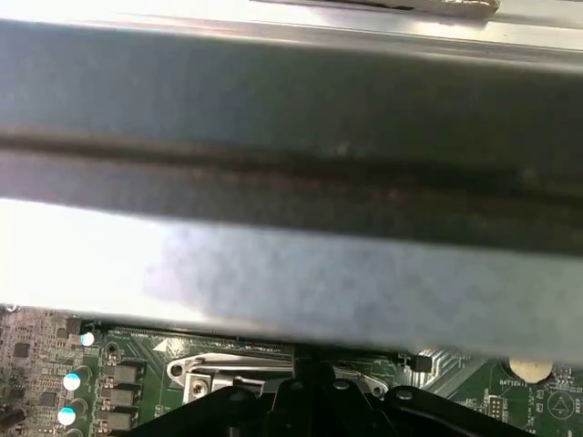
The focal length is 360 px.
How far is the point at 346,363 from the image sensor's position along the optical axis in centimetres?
16.6

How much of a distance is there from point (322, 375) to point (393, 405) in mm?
24

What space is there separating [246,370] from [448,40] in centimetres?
21.0

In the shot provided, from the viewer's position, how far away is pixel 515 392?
0.17 meters

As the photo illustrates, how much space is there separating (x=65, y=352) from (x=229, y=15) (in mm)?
200

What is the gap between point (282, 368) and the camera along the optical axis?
0.542 ft

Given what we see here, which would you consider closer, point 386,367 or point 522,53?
point 386,367

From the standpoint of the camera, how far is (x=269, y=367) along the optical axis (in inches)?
6.53

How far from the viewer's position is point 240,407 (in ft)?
0.30

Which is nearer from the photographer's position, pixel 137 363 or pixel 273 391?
pixel 273 391

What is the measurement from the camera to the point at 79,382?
16.1cm

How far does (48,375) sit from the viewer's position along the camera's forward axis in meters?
0.17

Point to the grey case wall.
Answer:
(291, 182)

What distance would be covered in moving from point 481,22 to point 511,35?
0.061ft

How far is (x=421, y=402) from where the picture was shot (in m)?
0.10

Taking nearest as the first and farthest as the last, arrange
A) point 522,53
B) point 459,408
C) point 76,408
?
point 459,408 < point 76,408 < point 522,53

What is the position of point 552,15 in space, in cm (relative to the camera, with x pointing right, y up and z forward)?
(15.1, 12.0, 20.6)

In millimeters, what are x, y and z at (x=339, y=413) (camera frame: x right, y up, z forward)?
(12, -47, 88)
